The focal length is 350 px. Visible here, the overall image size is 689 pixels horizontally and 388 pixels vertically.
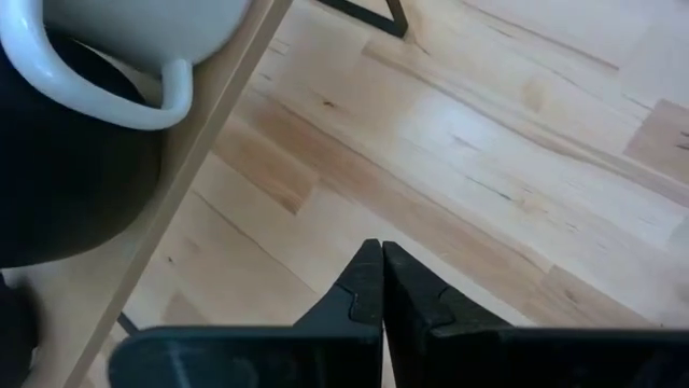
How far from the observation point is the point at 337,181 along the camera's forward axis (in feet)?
1.051

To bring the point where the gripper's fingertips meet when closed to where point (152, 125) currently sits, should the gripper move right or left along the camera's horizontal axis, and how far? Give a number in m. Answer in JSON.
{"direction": "left", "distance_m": 0.095}

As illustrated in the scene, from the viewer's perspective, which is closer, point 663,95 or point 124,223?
point 124,223

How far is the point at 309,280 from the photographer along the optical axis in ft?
1.055

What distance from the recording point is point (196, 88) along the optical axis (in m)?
0.190

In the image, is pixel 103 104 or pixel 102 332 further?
pixel 102 332

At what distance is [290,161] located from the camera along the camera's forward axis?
33.8cm

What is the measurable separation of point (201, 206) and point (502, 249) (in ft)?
0.960

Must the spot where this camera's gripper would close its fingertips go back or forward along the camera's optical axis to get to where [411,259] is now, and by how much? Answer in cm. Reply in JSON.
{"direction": "back", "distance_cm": 2.1}

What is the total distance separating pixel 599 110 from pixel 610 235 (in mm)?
92

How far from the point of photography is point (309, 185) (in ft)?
1.080

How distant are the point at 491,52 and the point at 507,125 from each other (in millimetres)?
63

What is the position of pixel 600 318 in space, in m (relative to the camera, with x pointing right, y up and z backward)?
(0.178, -0.086, -0.246)

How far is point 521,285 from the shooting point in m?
0.264

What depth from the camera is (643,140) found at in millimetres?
247

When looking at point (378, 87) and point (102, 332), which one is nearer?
point (102, 332)

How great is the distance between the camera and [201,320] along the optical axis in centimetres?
35.9

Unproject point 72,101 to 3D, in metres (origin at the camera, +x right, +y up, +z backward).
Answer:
(-0.096, 0.033, -0.121)

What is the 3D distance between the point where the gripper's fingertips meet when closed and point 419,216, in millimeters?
191

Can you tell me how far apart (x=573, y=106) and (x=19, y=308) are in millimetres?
393

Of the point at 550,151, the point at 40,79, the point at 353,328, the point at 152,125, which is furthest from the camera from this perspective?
the point at 550,151

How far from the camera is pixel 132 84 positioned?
0.562 ft

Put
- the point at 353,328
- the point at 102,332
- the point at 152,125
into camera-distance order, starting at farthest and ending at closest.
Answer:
the point at 102,332, the point at 152,125, the point at 353,328

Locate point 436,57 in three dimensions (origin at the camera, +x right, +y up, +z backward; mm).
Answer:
(75, 119, -300)

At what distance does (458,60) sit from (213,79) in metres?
0.202

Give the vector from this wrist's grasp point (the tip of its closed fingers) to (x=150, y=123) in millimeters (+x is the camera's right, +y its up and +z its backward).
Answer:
(-95, 50, -39)

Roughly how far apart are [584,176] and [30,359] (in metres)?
0.385
